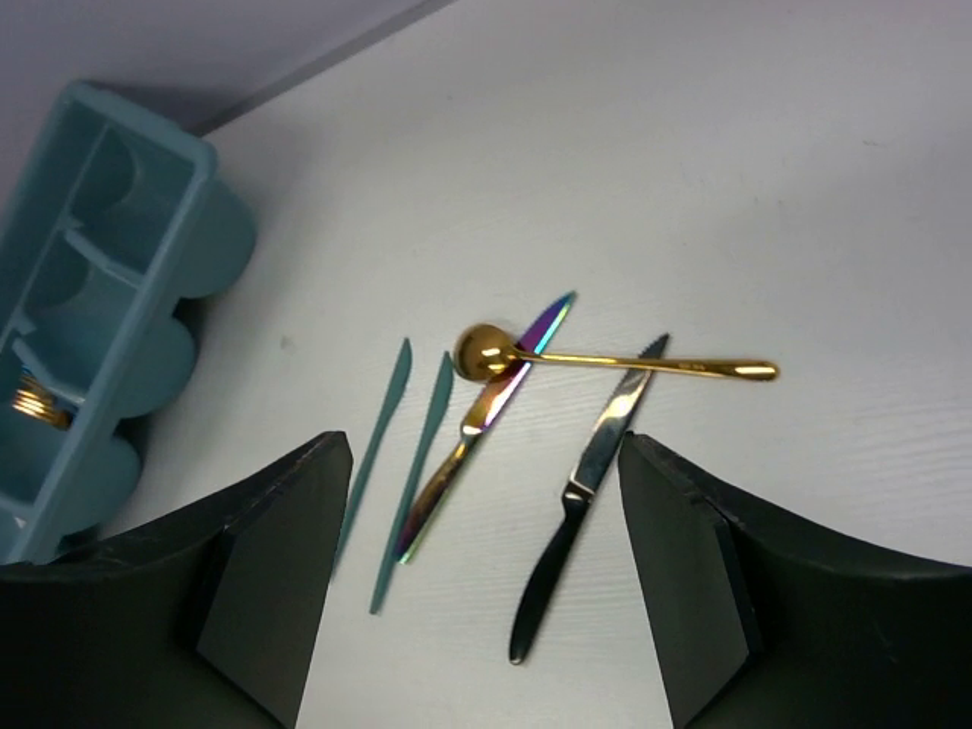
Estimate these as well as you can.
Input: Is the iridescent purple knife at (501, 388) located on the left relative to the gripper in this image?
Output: nope
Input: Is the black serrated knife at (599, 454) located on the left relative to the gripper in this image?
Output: nope
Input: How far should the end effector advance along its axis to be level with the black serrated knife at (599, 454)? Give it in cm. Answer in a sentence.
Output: Along the gripper's pointing direction, the black serrated knife at (599, 454) lies ahead of the fingertips by 11.2 cm.
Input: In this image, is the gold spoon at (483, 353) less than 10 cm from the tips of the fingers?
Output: nope
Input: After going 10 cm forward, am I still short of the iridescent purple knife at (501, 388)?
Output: yep
